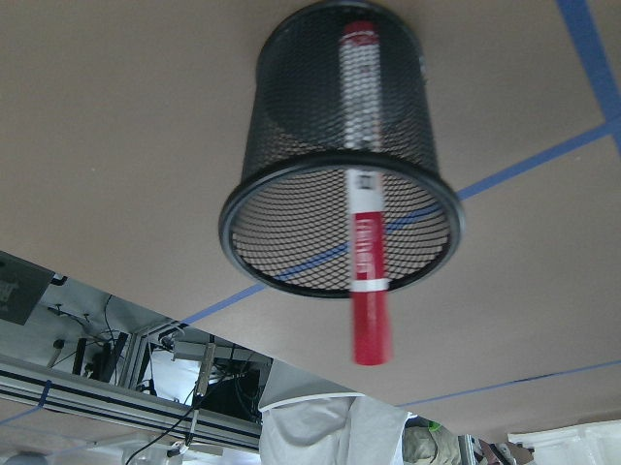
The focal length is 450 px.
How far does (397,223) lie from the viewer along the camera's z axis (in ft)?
0.653

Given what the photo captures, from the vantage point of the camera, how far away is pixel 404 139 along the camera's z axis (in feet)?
0.539

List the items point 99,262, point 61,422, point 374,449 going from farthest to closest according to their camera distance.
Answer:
point 61,422 → point 374,449 → point 99,262

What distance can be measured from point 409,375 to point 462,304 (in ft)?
0.695

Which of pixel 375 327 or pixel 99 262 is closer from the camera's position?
pixel 375 327

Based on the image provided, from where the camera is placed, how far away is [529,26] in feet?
0.669

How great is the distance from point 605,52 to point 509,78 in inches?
1.70

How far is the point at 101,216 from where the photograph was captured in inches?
13.13

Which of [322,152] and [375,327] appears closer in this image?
[322,152]

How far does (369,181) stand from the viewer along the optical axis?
0.579ft

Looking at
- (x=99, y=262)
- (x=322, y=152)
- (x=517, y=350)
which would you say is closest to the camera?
(x=322, y=152)

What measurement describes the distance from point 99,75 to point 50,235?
0.582 feet

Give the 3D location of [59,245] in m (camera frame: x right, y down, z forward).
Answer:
(-0.205, 0.009, 0.368)

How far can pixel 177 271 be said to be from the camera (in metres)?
0.395

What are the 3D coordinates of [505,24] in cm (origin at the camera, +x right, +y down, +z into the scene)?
(8.8, -9.5, 20.4)

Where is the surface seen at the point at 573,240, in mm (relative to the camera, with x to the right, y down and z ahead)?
(198, 5, 338)

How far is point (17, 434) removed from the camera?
3.792ft

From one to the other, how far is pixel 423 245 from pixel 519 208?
15.0 centimetres

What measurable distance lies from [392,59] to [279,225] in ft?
0.285

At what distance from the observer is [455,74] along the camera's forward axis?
0.225 m

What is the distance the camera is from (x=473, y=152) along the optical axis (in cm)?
26.8

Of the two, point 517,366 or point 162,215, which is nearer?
point 162,215

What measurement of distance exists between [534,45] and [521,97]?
0.099 ft
